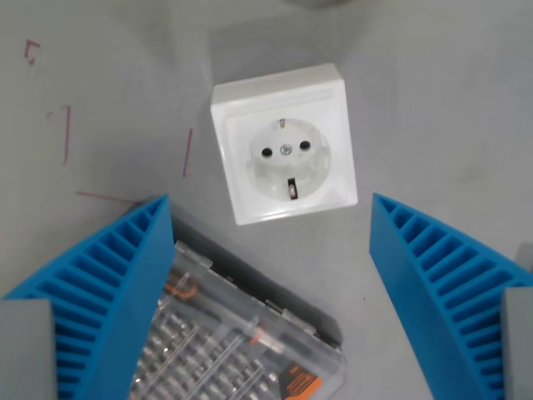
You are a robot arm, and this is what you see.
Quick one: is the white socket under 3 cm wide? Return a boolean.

False

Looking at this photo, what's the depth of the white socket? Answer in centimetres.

23.4 cm

